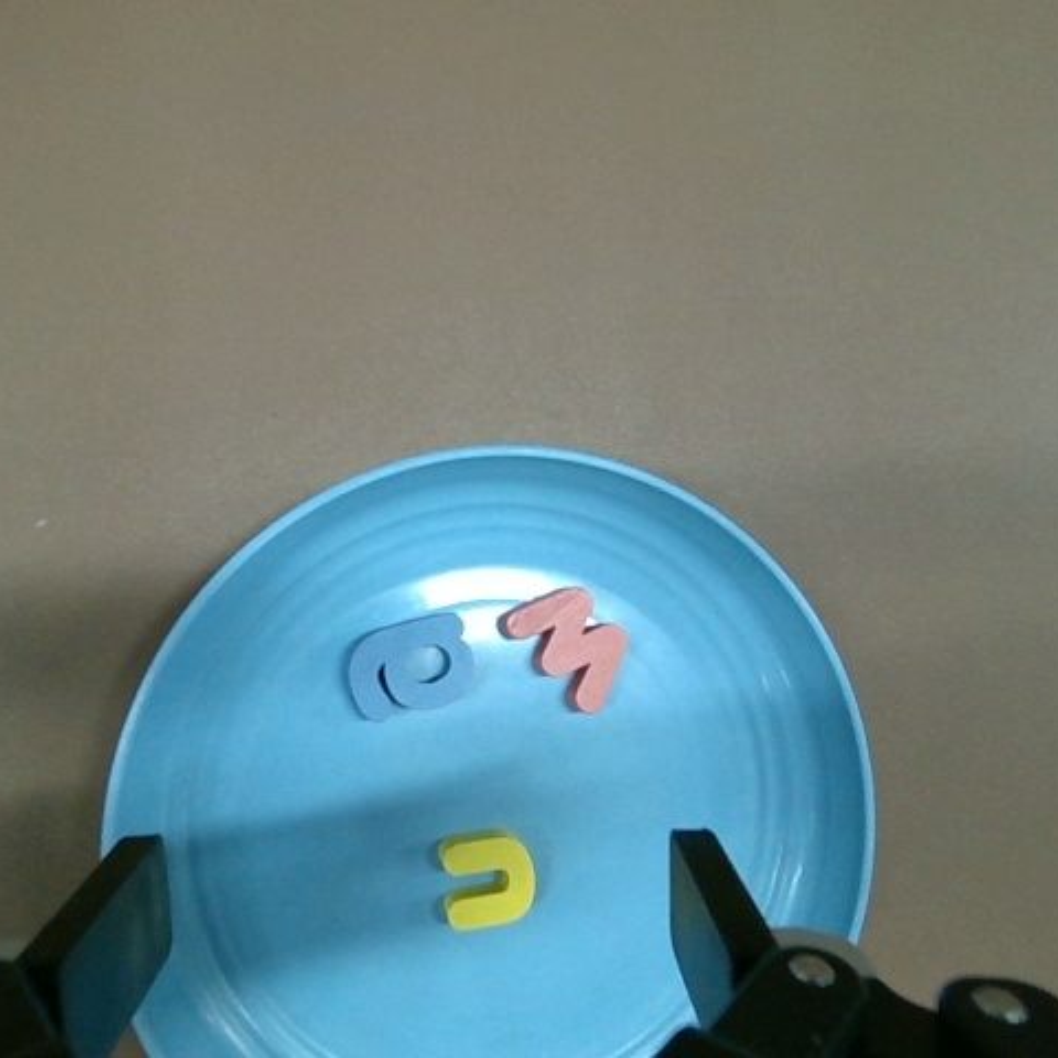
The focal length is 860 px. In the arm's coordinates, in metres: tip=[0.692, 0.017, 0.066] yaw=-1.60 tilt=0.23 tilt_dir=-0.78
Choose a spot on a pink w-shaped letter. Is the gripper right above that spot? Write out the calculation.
Pink w-shaped letter: pixel (571, 649)
Going straight down, the gripper lands at: (396, 768)
Error right in the picture ≈ 0.048 m
Error up in the picture ≈ 0.030 m
Picture right, in the arm's axes = (cos(yaw), sin(yaw)) = (cos(-1.60), sin(-1.60)) = (-0.029, -1.000)
Picture up, in the arm's axes = (-sin(yaw), cos(yaw)) = (1.000, -0.029)
Move = error right × picture right + error up × picture up = 0.048 × (-0.029, -1.000) + 0.030 × (1.000, -0.029) = (0.029, -0.049) m
Goal = tip + move = (0.692, 0.017) + (0.029, -0.049) = (0.721, -0.032) m
Length of the move = √(0.029² + (-0.049)²) = 0.057 m
Lined up (within 0.02 m)? 0.057 ≥ 0.02, so no
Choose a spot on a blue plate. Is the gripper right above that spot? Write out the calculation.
Blue plate: pixel (303, 814)
Going straight down, the gripper lands at: (396, 768)
Error right in the picture ≈ -0.025 m
Error up in the picture ≈ -0.011 m
Picture right, in the arm's axes = (cos(yaw), sin(yaw)) = (cos(-1.60), sin(-1.60)) = (-0.029, -1.000)
Picture up, in the arm's axes = (-sin(yaw), cos(yaw)) = (1.000, -0.029)
Move = error right × picture right + error up × picture up = -0.025 × (-0.029, -1.000) + (-0.011) × (1.000, -0.029) = (-0.010, 0.025) m
Goal = tip + move = (0.692, 0.017) + (-0.010, 0.025) = (0.682, 0.042) m
Length of the move = √((-0.010)² + 0.025²) = 0.027 m
Lined up (within 0.02 m)? 0.027 ≥ 0.02, so no
